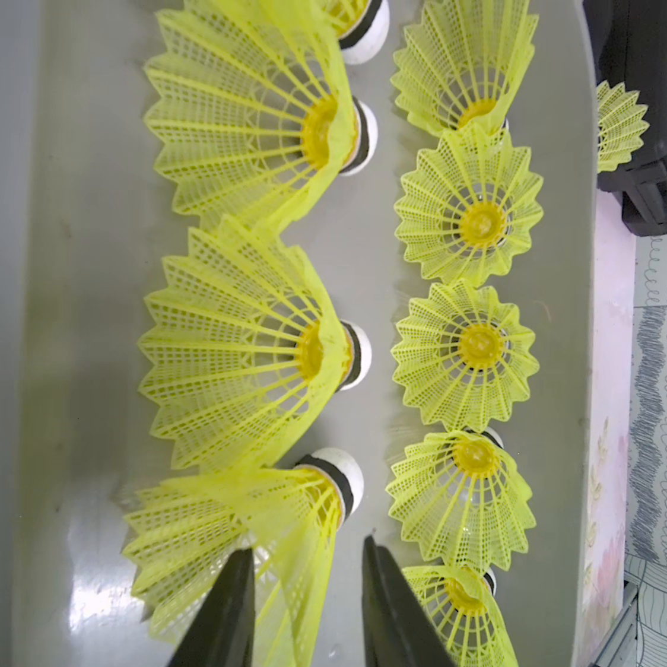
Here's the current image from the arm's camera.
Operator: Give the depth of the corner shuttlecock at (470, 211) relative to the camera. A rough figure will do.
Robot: 21 cm.
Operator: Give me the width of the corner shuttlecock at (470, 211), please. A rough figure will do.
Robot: 6 cm.
